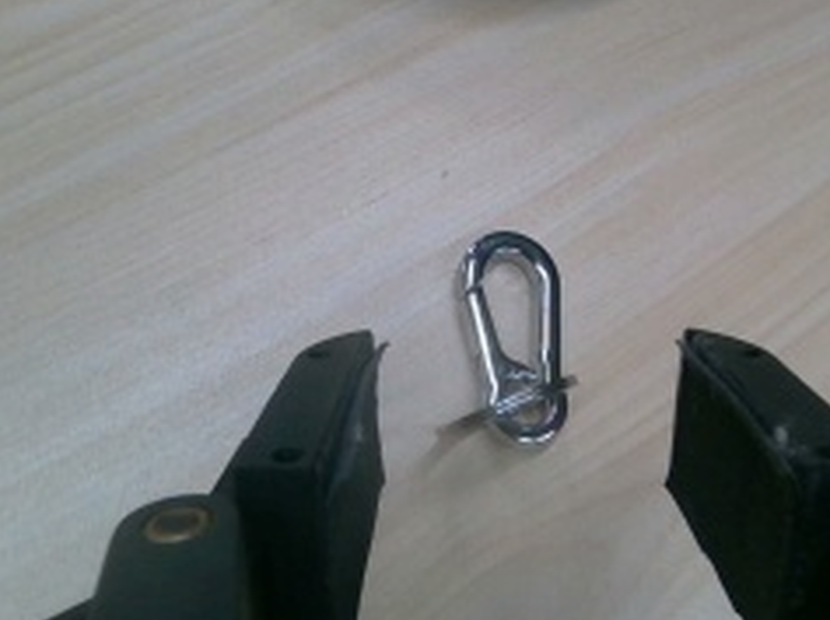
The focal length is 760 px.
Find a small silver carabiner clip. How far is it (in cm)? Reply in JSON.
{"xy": [523, 411], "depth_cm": 16.6}
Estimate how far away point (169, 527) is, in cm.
7.0
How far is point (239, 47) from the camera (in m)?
0.17
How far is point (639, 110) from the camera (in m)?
0.20
